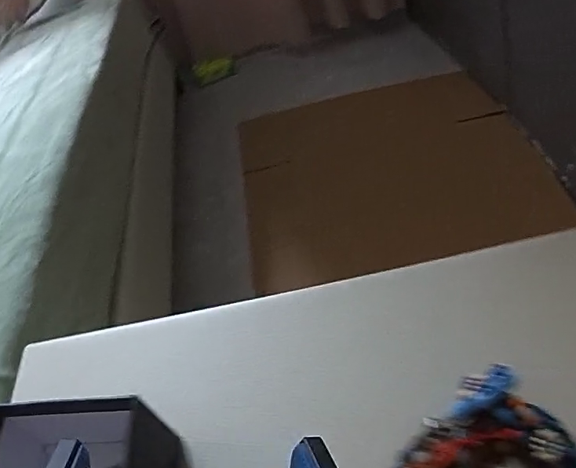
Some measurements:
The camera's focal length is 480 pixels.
1. what's the real distance the spot at (468, 276) to the spot at (32, 164)
Reply in plain English.
The estimated distance from the spot at (32, 164) to the spot at (468, 276) is 53.6 centimetres.
2. Pick the farther one: the spot at (144, 0) or the spot at (468, 276). Reply in plain English.
Checking the spot at (144, 0) against the spot at (468, 276), the farther from the camera turns out to be the spot at (144, 0).
3. At what distance from the camera does the spot at (352, 111) appear? Reply in plain English.
Along the camera's viewing axis, the spot at (352, 111) is 124.3 centimetres out.
4. How far is the spot at (116, 217) from where the picture was taken? Reply in plain English.
The estimated depth of the spot at (116, 217) from the camera is 66.3 centimetres.
5. Check: the spot at (32, 164) nearer than 130 centimetres to camera? (Y/N)
Y
6. Along the viewing direction, how far away is the spot at (302, 19)? Reply in plain English.
From the lens, the spot at (302, 19) is about 145.1 centimetres away.
7. How far from the camera would you say the spot at (505, 283) is? Reply in plain English.
The depth of the spot at (505, 283) is 27.7 centimetres.
